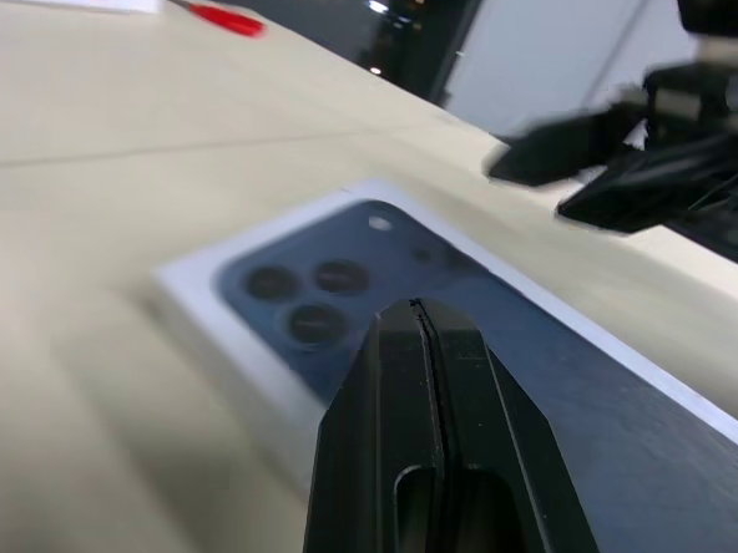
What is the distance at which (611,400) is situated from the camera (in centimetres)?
12.9

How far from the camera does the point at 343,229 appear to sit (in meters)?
0.161

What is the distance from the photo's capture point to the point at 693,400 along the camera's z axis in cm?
14.0

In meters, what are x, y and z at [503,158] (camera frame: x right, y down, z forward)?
(0.056, -0.049, 0.205)

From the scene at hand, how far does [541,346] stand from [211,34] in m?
0.530

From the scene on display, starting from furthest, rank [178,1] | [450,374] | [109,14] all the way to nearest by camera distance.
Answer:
[178,1] → [109,14] → [450,374]

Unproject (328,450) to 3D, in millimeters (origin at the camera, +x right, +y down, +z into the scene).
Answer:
(-5, 22, 62)

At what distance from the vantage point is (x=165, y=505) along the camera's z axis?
111mm

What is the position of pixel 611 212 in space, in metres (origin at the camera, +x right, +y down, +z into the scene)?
(0.093, -0.025, 0.188)

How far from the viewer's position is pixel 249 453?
129 millimetres

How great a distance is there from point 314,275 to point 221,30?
534 millimetres

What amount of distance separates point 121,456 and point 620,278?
324 millimetres

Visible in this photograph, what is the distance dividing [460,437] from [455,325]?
0.023 metres

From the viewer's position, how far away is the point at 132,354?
0.471 ft

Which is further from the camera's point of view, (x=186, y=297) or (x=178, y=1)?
(x=178, y=1)

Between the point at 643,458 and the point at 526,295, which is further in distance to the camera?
the point at 526,295

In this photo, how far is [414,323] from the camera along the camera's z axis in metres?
0.082

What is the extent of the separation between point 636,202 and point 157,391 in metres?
0.177

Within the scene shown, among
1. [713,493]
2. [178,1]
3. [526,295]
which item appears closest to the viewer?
[713,493]

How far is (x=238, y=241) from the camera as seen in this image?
149 mm

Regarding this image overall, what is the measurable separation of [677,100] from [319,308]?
0.570ft

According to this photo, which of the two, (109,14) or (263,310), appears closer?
(263,310)

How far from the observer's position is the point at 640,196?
0.183 m
